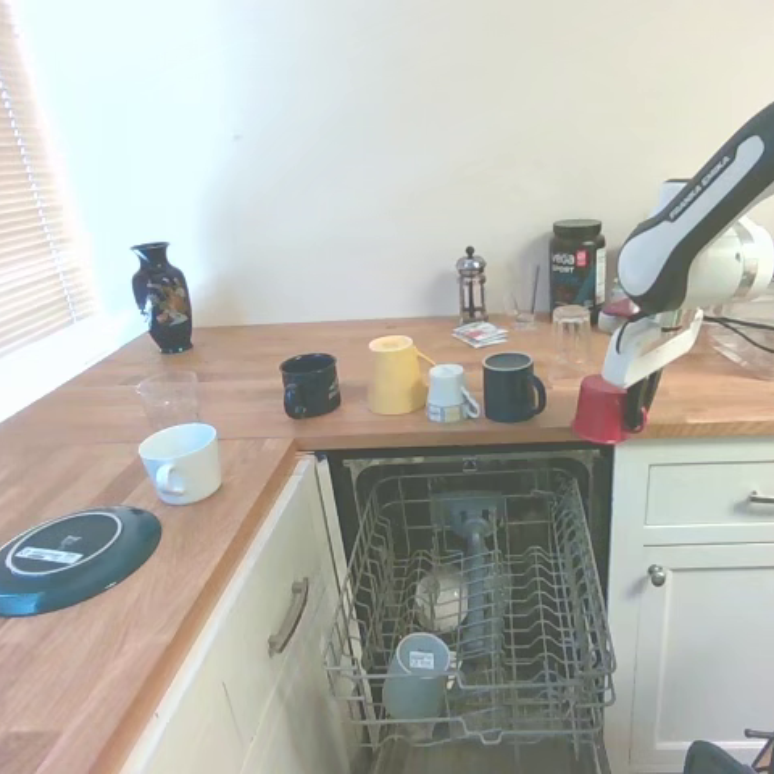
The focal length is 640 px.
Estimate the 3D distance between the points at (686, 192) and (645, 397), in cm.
34.4
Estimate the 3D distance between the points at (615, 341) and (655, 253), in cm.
16.4
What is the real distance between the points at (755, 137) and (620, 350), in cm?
30.4
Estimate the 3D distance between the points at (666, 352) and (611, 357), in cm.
11.0
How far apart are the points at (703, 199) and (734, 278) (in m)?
0.119
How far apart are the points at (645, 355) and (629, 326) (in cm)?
5.6
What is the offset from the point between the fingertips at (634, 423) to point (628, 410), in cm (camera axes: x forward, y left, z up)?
-1.7, 1.4, 2.0
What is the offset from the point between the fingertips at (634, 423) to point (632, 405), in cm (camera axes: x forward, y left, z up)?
-2.8, 1.0, 2.7
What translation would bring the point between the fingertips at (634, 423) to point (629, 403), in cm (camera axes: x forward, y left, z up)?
-2.5, 1.4, 2.9
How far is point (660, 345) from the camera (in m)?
0.860
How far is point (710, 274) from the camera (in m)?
0.683
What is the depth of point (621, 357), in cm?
81.1
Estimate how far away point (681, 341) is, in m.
0.904
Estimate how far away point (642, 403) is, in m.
0.908
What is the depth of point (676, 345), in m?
0.898
